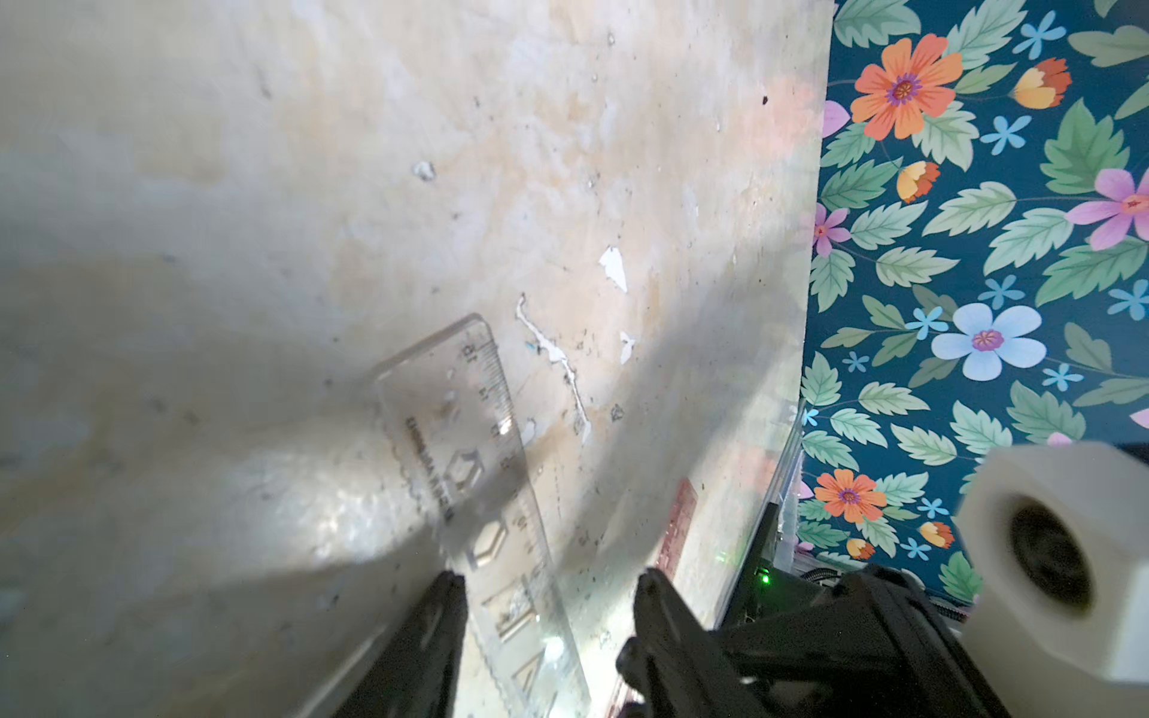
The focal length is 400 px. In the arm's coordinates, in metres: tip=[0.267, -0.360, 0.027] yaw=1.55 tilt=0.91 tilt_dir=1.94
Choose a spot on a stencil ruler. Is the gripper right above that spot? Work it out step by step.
Stencil ruler: pixel (444, 395)
Spot straight below the gripper: (555, 588)
Offset right in the image ~ -0.017 m
Offset up in the image ~ 0.045 m
Image right, in the arm's axes = (cos(yaw), sin(yaw)) = (cos(1.55), sin(1.55)) = (0.021, 1.000)
Image up, in the arm's axes = (-sin(yaw), cos(yaw)) = (-1.000, 0.021)
Move = offset right * image right + offset up * image up = -0.017 * (0.021, 1.000) + 0.045 * (-1.000, 0.021) = (-0.045, -0.016) m
Target = tip + move = (0.267, -0.360) + (-0.045, -0.016) = (0.222, -0.376) m
Length of the move = sqrt((-0.045)**2 + (-0.016)**2) = 0.048 m
Lined up (within 0.02 m)? 0.048 >= 0.02, so no
